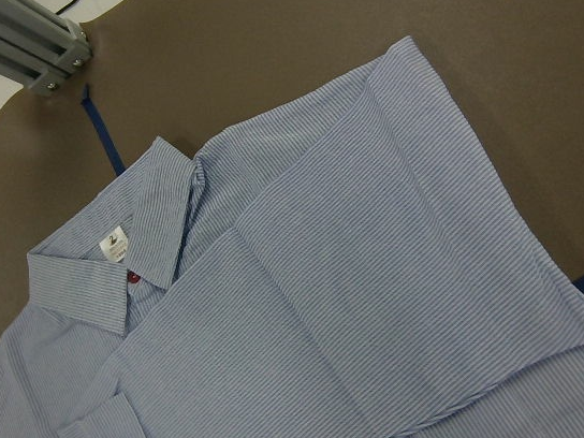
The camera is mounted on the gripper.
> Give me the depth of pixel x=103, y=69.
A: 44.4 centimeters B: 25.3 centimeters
A
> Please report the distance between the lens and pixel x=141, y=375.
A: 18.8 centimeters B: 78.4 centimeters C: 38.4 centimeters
C
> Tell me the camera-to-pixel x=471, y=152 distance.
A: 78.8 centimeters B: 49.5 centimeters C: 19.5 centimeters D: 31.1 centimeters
D
